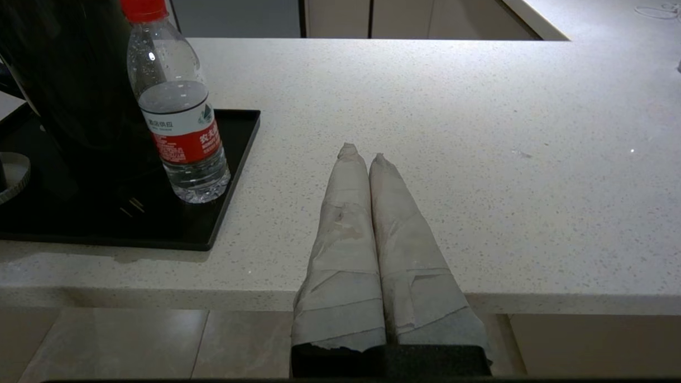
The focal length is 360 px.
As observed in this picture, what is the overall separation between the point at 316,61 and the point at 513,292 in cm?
52.8

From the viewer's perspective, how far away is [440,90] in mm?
605

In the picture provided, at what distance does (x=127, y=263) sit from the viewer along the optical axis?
0.347 metres

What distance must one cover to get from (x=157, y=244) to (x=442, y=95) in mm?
469

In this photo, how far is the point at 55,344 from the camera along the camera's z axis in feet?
3.544

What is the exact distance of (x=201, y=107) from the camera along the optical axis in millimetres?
338

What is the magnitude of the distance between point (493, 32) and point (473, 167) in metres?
1.048

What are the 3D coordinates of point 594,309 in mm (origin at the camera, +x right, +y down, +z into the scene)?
(241, 112, 341)

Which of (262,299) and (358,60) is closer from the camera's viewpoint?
(262,299)

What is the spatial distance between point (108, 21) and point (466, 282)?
16.06 inches

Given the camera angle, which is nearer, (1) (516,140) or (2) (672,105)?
(1) (516,140)

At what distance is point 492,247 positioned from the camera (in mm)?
369

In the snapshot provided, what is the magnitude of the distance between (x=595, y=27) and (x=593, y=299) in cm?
76.7

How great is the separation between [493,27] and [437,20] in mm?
722

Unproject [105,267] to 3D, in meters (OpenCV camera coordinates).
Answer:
(-0.227, 0.073, 0.343)

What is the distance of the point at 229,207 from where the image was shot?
1.326 feet

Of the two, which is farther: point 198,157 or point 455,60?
point 455,60

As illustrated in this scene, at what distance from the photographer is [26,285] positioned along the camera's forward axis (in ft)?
1.076

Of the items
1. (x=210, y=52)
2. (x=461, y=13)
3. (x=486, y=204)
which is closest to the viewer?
(x=486, y=204)

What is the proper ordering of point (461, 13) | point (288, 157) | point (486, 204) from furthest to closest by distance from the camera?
1. point (461, 13)
2. point (288, 157)
3. point (486, 204)

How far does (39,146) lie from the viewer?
475 millimetres

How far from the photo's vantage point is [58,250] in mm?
356

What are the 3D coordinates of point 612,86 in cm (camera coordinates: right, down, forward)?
(46.6, -18.0, 62.0)
